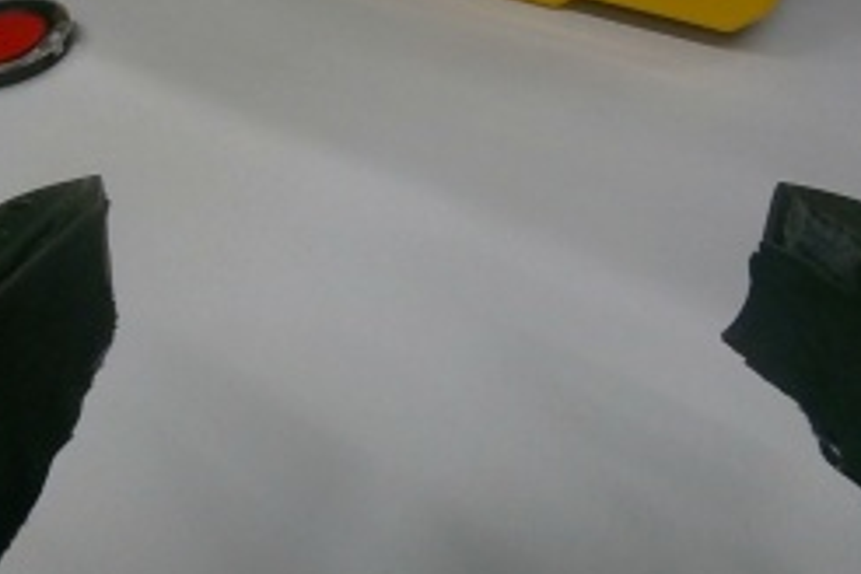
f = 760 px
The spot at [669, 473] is 0 mm above the table.
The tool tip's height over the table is 78 mm.
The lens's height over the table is 157 mm.
